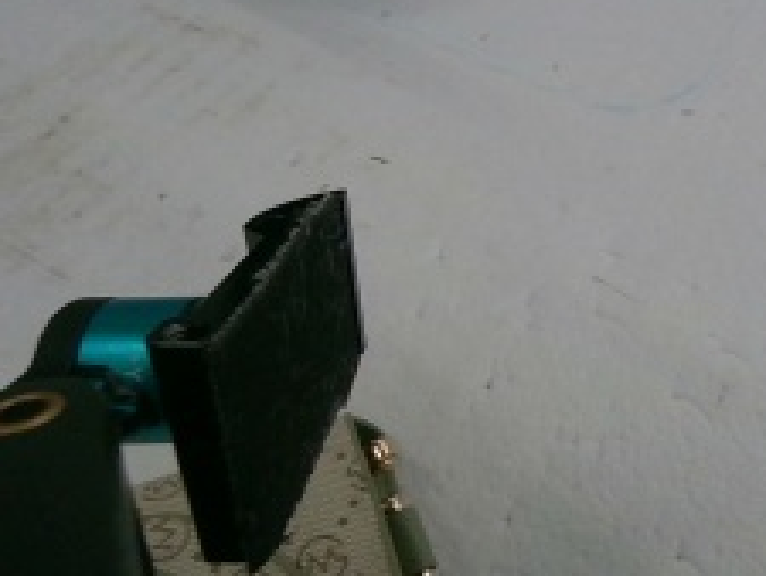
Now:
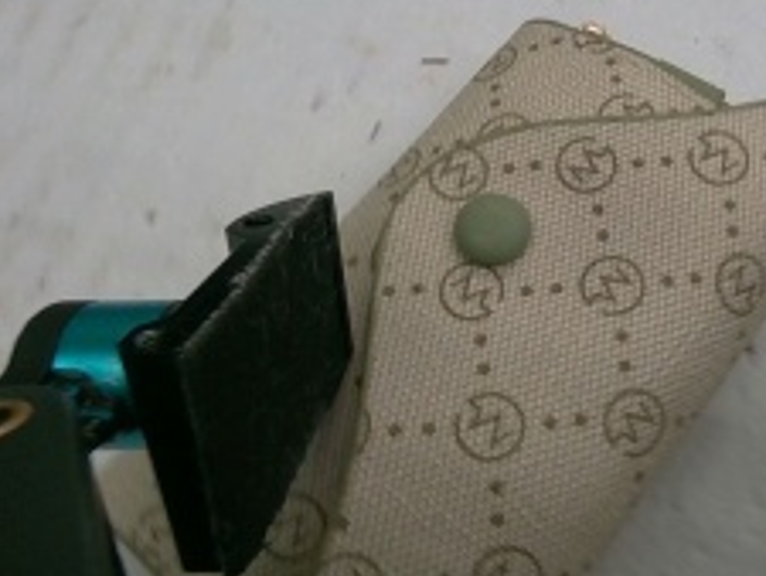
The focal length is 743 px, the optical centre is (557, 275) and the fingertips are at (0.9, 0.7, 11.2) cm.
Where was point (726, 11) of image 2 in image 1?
[576, 185]
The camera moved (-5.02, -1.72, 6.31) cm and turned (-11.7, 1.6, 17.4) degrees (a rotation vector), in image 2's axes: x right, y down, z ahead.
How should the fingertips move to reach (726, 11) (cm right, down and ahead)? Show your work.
Same point in image 1: (576, 185)
Lens distortion: small
With the camera's turn undone = (576, 185) rotated by (11.7, -1.6, -17.4) degrees = (503, 29)
Parallax in x = 503 - 726 = -223 px
Pixels from centre = 503 - 557 = -54 px
Depth = (focal length · move right - pixels from centre · move ahead) / parallax = (743 · (-5.02) - (-54) · 6.31) / (-223) = (-3729.86 - (-340.74)) / (-223) = -3389.12 / (-223) = 15.2 cm
Right of the camera = (x - centre x) · depth / focal length = (726 - 557) · 15.2 / 743 = 3.5 cm
Down from the camera = (y - centre y) · depth / focal length = (11 - 275) · 15.2 / 743 = -5.4 cm
Offset = (right, down, depth) - fingertips = (3.5, -5.4, 15.2) - (0.9, 0.7, 11.2) = (2.6, -6.1, 4.0) cm
Between the fingers? no
